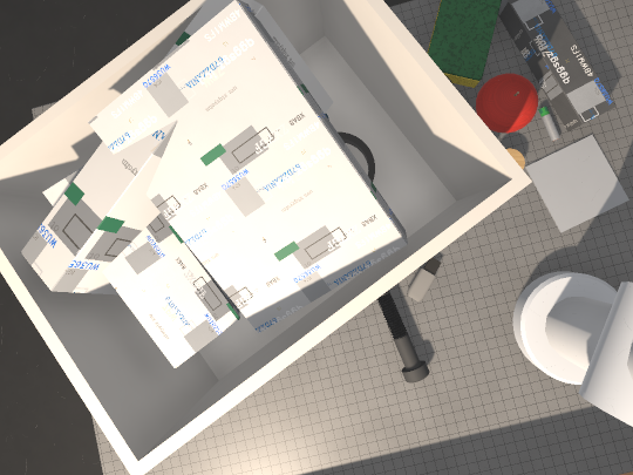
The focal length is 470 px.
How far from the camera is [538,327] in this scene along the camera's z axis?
0.54 m

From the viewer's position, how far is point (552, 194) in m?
0.57

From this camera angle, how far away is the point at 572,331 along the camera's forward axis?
0.48 meters

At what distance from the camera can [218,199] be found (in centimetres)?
40.3

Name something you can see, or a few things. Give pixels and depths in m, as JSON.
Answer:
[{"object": "book", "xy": [253, 170], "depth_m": 0.390}, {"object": "box", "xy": [551, 52], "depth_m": 0.536}, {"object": "tile", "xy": [577, 183], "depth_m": 0.570}, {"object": "plug", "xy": [423, 280], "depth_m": 0.578}]

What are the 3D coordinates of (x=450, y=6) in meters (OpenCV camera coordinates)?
(0.167, -0.287, 0.554)

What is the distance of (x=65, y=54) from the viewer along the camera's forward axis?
4.569 feet

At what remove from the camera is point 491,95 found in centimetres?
52.6

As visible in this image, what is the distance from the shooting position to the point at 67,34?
4.568 feet

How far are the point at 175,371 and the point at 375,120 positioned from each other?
38.4 cm

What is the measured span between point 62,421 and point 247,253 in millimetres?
1277

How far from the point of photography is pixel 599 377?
1.267 feet

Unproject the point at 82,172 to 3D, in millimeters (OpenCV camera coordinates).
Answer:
(-204, -57, 407)

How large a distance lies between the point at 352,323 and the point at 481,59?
1.194 ft

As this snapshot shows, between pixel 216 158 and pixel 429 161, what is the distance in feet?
0.94
